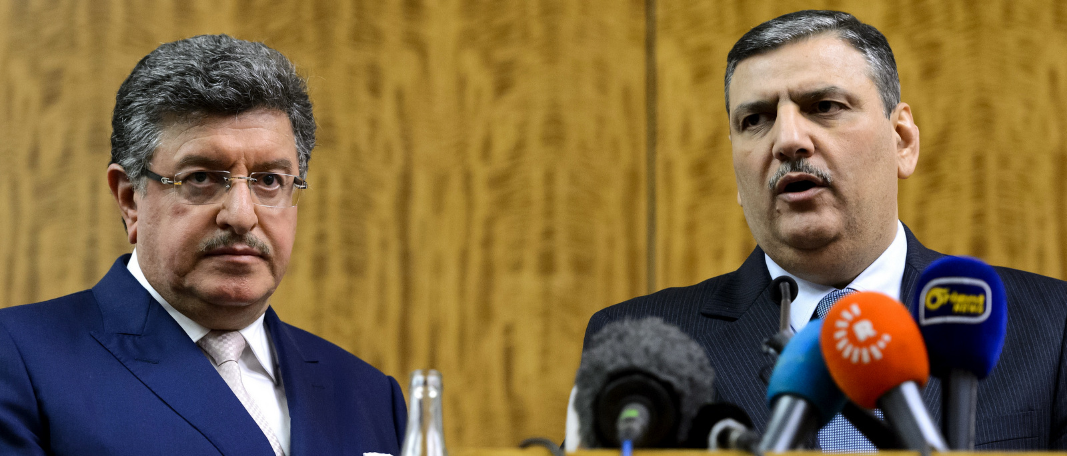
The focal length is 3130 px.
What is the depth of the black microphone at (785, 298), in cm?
240.8
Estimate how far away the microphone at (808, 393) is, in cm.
229.1
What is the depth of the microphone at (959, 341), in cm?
230.6
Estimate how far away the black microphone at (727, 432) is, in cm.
230.7
